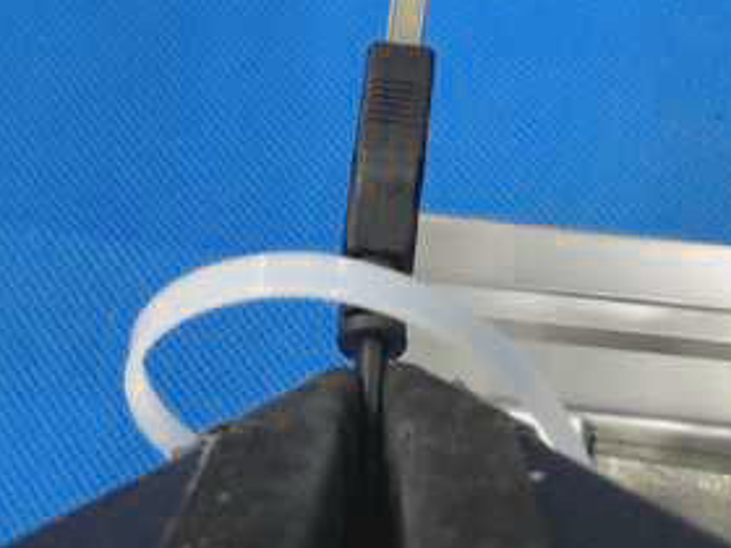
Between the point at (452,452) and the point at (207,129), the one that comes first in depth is the point at (452,452).
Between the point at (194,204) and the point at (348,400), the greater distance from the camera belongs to the point at (194,204).
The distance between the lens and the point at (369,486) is 5.6 inches.
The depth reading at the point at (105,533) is 4.2 inches.
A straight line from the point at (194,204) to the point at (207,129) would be 0.5 inches long.
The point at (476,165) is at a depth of 9.6 inches.
